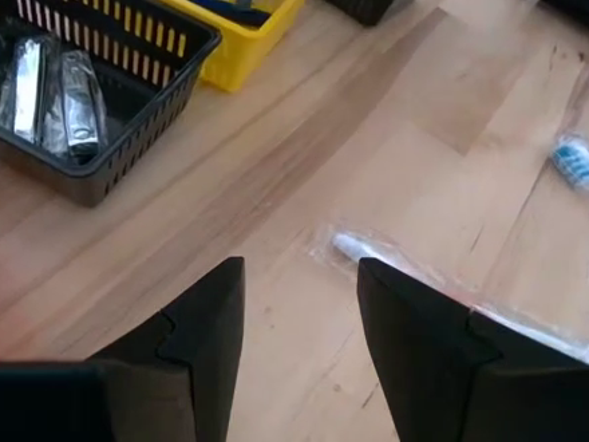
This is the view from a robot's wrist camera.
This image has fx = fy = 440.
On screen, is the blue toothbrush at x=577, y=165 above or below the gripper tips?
above
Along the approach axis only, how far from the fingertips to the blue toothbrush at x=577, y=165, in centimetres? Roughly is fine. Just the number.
18
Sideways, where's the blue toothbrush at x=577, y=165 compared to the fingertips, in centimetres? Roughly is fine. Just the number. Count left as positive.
-20
